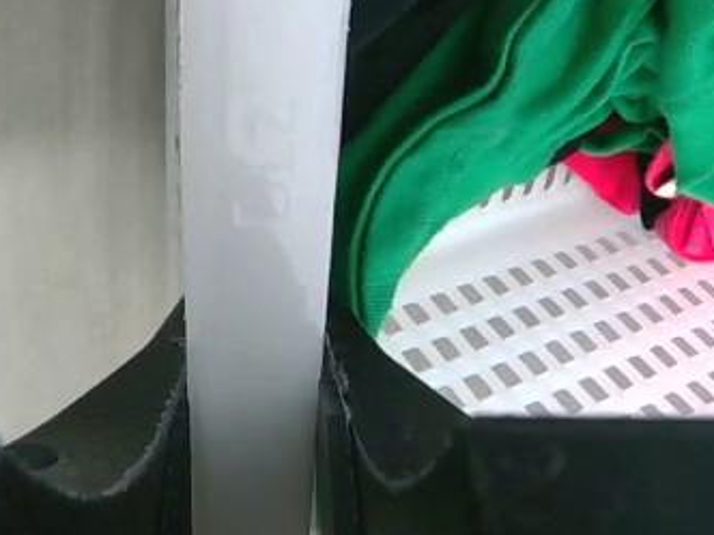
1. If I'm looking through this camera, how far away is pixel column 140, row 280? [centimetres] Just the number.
24.2
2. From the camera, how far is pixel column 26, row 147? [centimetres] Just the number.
20.3
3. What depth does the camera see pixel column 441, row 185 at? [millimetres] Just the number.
171
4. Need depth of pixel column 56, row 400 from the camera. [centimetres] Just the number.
24.9
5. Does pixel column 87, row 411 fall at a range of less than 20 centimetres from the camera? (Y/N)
Y
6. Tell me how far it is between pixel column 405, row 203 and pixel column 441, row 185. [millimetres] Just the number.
8
